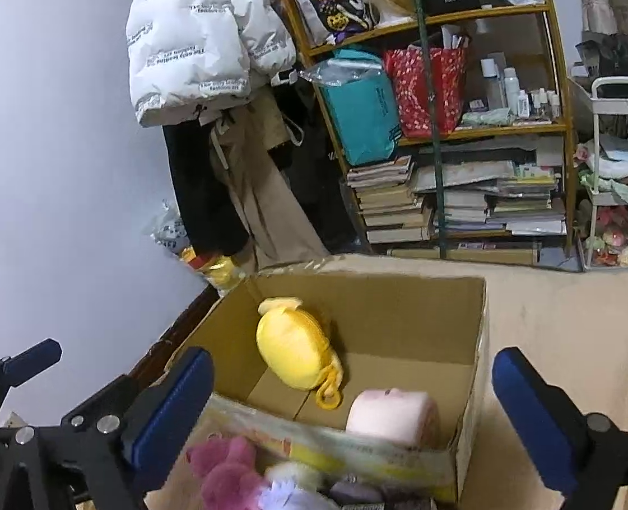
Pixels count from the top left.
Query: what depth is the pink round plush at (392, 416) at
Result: 20.6 cm.
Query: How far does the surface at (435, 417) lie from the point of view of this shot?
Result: 23.4 cm.
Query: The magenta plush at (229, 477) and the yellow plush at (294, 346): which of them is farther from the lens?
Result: The yellow plush.
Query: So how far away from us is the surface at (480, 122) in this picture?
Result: 81.4 cm.
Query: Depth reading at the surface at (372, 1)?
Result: 77.7 cm.
